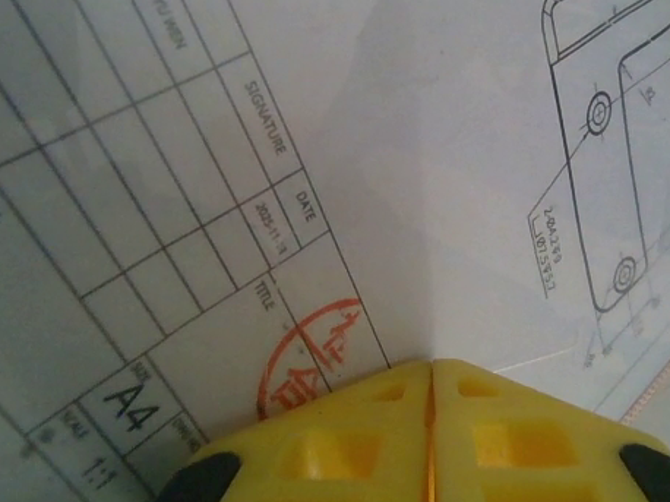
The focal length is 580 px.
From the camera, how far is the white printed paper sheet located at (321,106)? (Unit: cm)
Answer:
7.2 centimetres
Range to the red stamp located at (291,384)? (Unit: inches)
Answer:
3.1 inches
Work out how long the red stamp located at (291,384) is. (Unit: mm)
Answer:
20 millimetres
